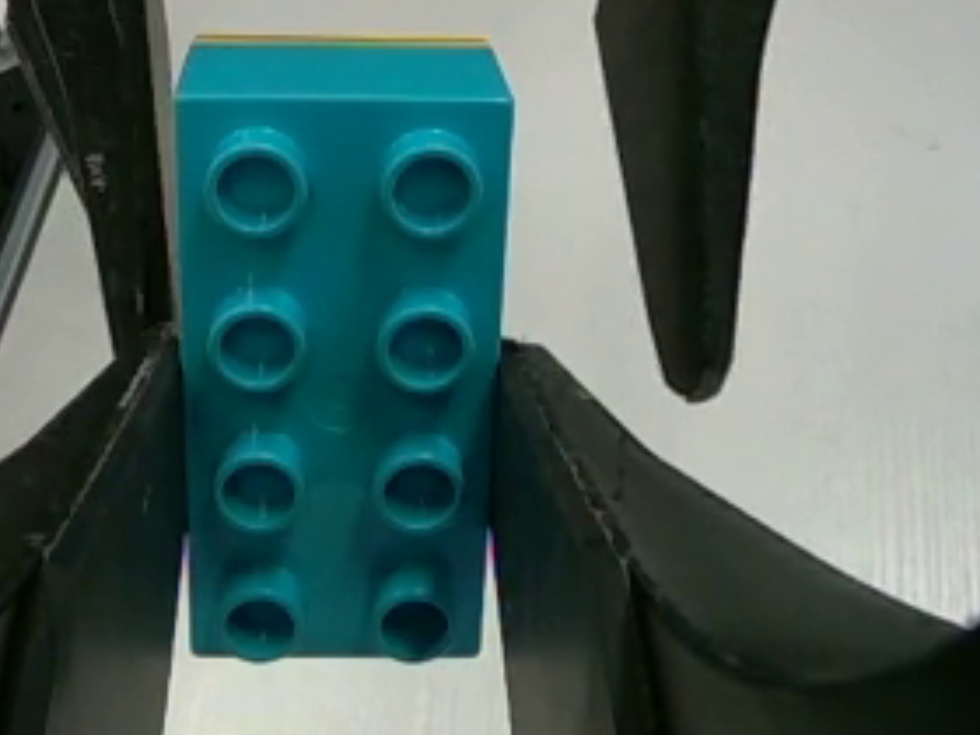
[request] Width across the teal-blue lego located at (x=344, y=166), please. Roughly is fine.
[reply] 3 cm
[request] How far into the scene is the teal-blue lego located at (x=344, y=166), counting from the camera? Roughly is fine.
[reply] 13 cm
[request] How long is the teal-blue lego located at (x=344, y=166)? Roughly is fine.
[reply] 6 cm
